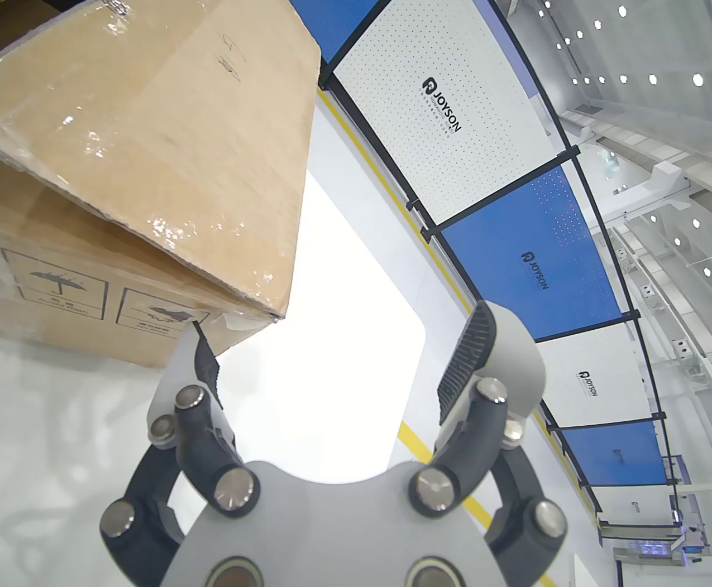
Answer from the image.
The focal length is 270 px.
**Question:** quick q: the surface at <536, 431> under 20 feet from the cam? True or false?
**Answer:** True.

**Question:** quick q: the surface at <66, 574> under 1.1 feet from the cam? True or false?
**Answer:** True.

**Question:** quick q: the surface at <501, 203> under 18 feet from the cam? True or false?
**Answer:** True.

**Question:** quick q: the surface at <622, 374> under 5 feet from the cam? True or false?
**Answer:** False.

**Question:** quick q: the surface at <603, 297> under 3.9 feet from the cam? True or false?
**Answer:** False.

